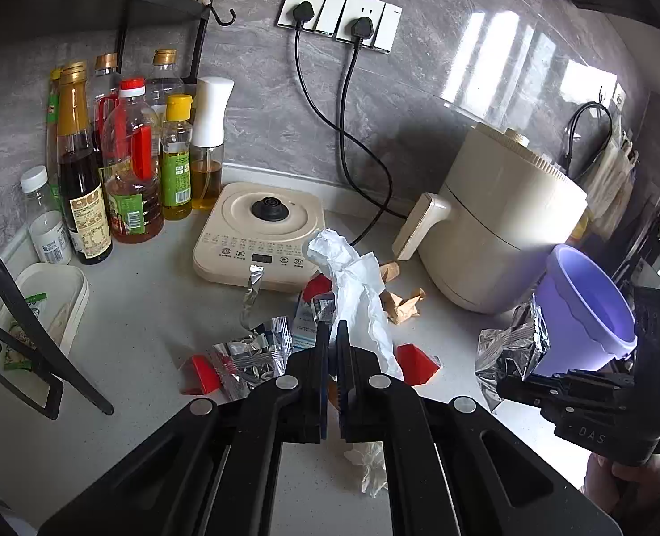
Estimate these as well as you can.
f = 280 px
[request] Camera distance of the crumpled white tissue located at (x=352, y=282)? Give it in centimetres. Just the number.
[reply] 15.1
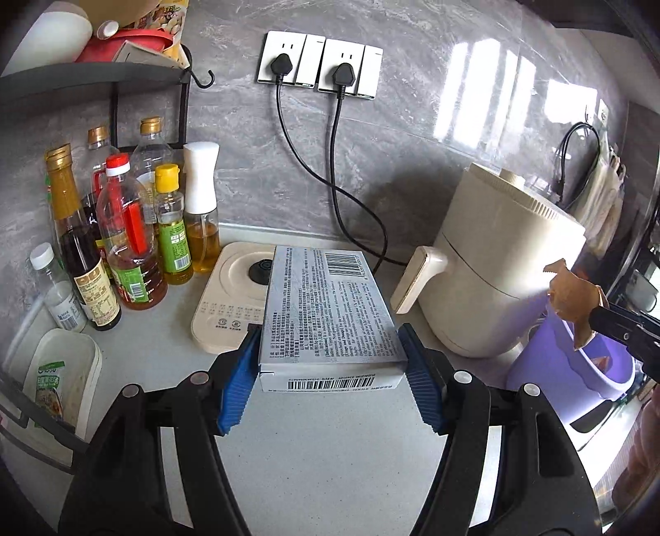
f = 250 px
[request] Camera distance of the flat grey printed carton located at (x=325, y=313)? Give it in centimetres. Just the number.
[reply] 12.1
